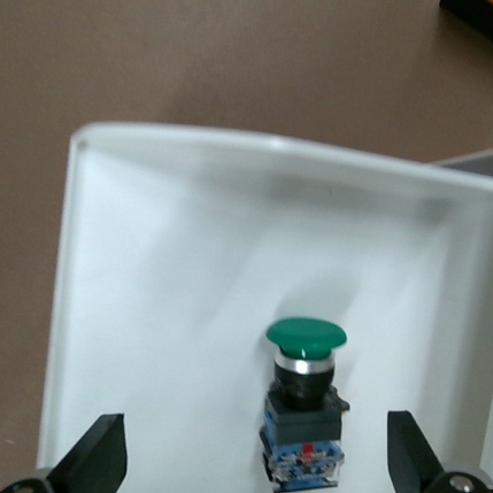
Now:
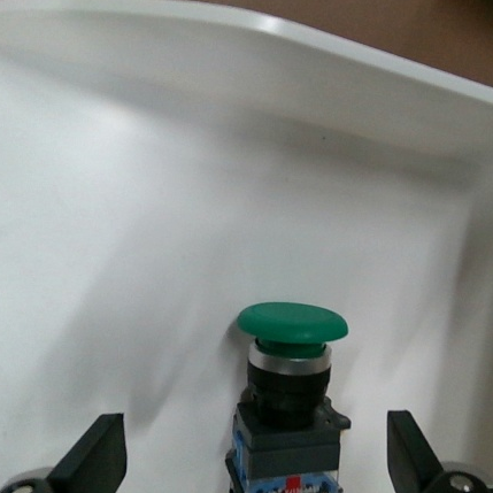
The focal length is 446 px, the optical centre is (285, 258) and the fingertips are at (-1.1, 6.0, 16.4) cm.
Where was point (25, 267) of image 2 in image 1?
[118, 297]
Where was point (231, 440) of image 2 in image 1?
[263, 417]
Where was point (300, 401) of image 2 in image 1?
[312, 391]
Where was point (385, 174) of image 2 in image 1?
[380, 217]
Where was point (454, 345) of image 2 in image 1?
[436, 348]
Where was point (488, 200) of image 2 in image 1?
[460, 236]
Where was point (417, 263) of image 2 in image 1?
[406, 285]
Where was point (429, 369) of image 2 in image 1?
[416, 367]
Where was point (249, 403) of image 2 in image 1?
[276, 392]
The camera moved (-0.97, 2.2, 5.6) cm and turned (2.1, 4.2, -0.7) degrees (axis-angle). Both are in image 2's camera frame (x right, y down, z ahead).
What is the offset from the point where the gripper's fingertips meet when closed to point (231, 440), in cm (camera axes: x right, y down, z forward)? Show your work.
In image 1: (263, 417)
Lens distortion: small
Without the rotation = (263, 417) rotated by (-2.1, -4.2, 0.7) degrees = (227, 436)
Disparity in x = 227 - 231 = -4 px, too small to triangulate
Depth: about 18.0 cm
Right of the camera = (x - centre x) * depth / focal length = (231 - 285) * 18.0 / 446 = -2.2 cm
Down from the camera = (y - centre y) * depth / focal length = (440 - 258) * 18.0 / 446 = 7.3 cm
From the fingertips = (right, down, depth) - fingertips = (-2.2, 7.3, 18.0) - (-1.1, 6.0, 16.4) = (-1.1, 1.3, 1.6) cm
Between the fingers? maybe
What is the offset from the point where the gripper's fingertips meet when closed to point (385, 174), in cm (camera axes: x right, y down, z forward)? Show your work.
In image 1: (380, 217)
Lens distortion: small
Without the rotation = (380, 217) rotated by (-2.1, -4.2, 0.7) degrees = (346, 235)
Disparity in y = 235 - 174 = 61 px
Pixels from centre = 235 - 258 = -23 px
Depth = (focal length * move down - pixels from centre * move ahead) / disparity = (446 * 2.2 - (-23) * 5.6) / 61 = (981.2 - (-128.8)) / 61 = 1110 / 61 = 18.2 cm
Right of the camera = (x - centre x) * depth / focal length = (385 - 285) * 18.2 / 446 = 4.1 cm
Down from the camera = (y - centre y) * depth / focal length = (174 - 258) * 18.2 / 446 = -3.4 cm
From the fingertips = (right, down, depth) - fingertips = (4.1, -3.4, 18.2) - (-1.1, 6.0, 16.4) = (5.2, -9.4, 1.8) cm
Between the fingers? no
